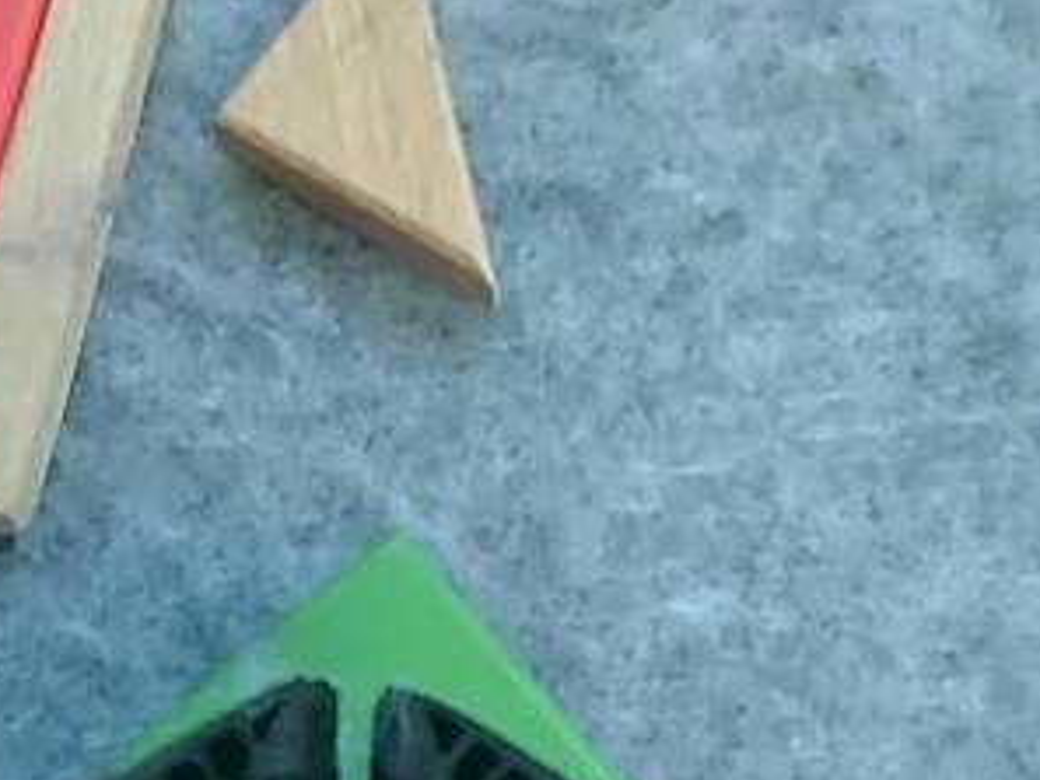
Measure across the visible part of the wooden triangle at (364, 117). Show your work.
Real span ≈ 2.3 cm
Edges: (233, 149), (448, 97)
Span in the image = √((448 - 233)² + (149 - 97)²) = 221 px
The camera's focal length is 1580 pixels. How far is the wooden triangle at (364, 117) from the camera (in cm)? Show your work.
Distance from the camera = focal length × real span / span in the image = 1580 × 2.3 / 221 = 16.4 cm
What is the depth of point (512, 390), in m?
0.162
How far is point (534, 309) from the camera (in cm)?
16.5
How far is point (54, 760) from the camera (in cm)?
14.8
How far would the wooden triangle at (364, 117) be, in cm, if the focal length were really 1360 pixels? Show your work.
Distance from the camera = focal length × real span / span in the image = 1360 × 2.3 / 221 = 14.2 cm
